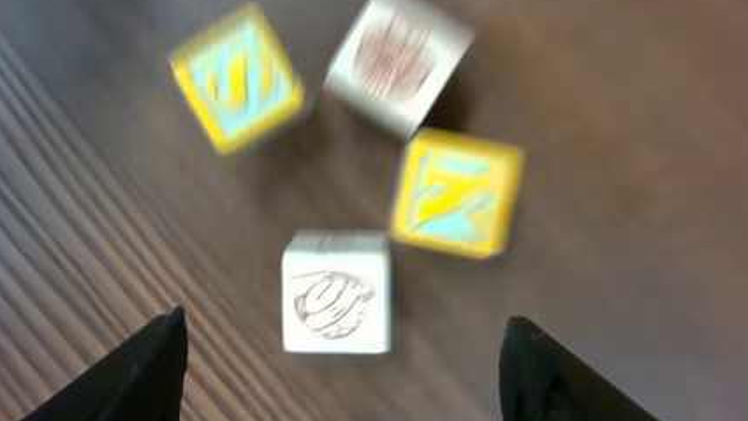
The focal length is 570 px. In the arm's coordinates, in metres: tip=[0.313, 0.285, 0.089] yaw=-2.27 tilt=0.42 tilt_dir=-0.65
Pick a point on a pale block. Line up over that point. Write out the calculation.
Pale block: at (335, 259)
Spot straight below the gripper: (349, 254)
Offset right in the image ≈ -0.004 m
Offset up in the image ≈ -0.001 m
Image right, in the arm's axes = (cos(yaw), sin(yaw)) = (cos(-2.27), sin(-2.27)) = (-0.644, -0.765)
Image up, in the arm's axes = (-sin(yaw), cos(yaw)) = (0.765, -0.644)
Move = offset right · image right + offset up · image up = -0.004 · (-0.644, -0.765) + (-0.001) · (0.765, -0.644) = (0.002, 0.004) m
New position = tip + move = (0.313, 0.285) + (0.002, 0.004) = (0.315, 0.289) m
Distance to move = √(0.002² + 0.004²) = 0.004 m
Lined up before moving (within 0.02 m)? 0.004 < 0.02, so yes
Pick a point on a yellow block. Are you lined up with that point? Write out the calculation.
Yellow block: at (460, 177)
Spot straight below the gripper: (349, 254)
Offset right in the image ≈ 0.030 m
Offset up in the image ≈ 0.023 m
Image right, in the arm's axes = (cos(yaw), sin(yaw)) = (cos(-2.27), sin(-2.27)) = (-0.644, -0.765)
Image up, in the arm's axes = (-sin(yaw), cos(yaw)) = (0.765, -0.644)
Move = offset right · image right + offset up · image up = 0.030 · (-0.644, -0.765) + 0.023 · (0.765, -0.644) = (-0.002, -0.038) m
New position = tip + move = (0.313, 0.285) + (-0.002, -0.038) = (0.311, 0.247) m
Distance to move = √((-0.002)² + (-0.038)²) = 0.038 m
Lined up (within 0.02 m)? 0.038 ≥ 0.02, so no
